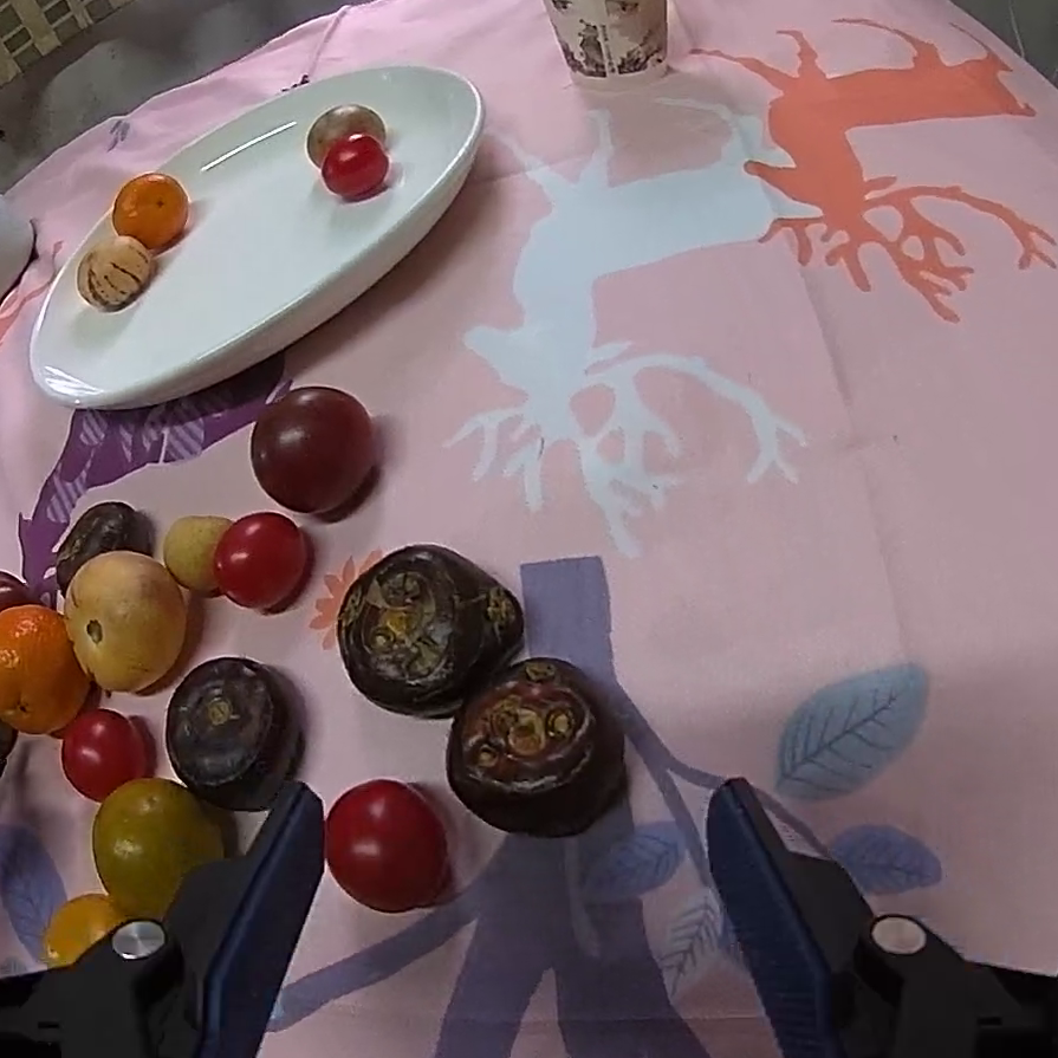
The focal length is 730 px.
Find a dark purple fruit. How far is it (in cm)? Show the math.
Position in the image: (534, 747)
Endpoints: (484, 685), (588, 828)
Span in the image = sqrt((588 - 484)^2 + (828 - 685)^2) = 177 px
Physical span ≈ 4.2 cm
Depth = focal length * physical span / span in the image = 730 * 4.2 / 177 = 17.3 cm
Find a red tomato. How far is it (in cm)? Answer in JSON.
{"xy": [383, 841], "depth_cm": 16.1}
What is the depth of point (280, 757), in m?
0.19
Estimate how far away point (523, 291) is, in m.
0.25
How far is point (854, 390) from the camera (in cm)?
19.5
